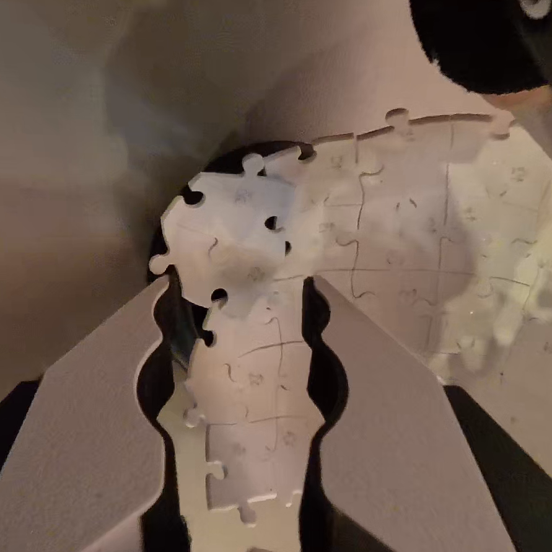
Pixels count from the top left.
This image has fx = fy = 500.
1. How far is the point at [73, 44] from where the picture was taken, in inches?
5.4 inches
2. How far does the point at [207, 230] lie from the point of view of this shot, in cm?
14.6 centimetres
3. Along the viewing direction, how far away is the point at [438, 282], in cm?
15.7 centimetres
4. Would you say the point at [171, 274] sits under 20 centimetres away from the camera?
Yes
